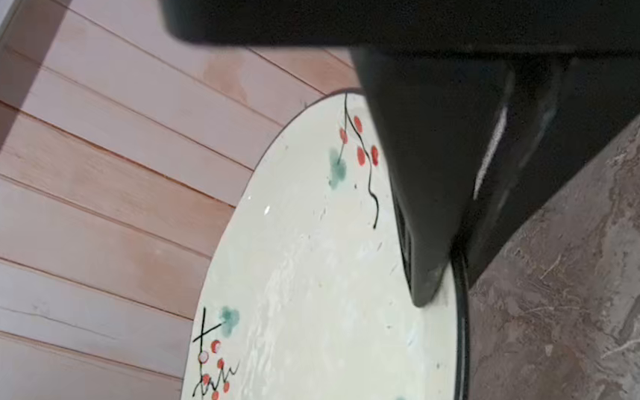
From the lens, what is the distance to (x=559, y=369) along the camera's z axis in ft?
0.713

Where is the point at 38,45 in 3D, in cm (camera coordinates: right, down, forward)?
(-28.1, -14.3, 65.5)

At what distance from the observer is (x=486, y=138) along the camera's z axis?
0.079 m

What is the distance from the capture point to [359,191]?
0.175 metres

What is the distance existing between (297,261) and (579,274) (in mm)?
141

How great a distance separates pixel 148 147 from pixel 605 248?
0.559 m

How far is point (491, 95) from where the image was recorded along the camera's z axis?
7.2 centimetres

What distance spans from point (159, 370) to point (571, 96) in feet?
2.070

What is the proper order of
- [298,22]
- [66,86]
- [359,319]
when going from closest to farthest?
[298,22], [359,319], [66,86]

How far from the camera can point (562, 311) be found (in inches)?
9.12

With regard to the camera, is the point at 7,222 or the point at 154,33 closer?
the point at 7,222

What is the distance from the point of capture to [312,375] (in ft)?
0.585

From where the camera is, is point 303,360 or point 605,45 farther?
point 303,360

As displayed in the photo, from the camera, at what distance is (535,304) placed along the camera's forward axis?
0.253 m

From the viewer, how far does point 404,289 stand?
0.138m

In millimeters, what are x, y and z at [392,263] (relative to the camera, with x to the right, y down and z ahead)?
(21, 18, 146)

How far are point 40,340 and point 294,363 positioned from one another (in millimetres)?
504

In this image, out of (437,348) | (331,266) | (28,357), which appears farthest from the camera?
(28,357)

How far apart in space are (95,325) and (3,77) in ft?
0.834

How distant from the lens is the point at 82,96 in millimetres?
660

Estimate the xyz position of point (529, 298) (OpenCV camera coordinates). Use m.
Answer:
(0.116, 0.051, 0.258)

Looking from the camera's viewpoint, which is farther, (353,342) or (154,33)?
(154,33)

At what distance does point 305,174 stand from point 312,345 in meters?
0.064
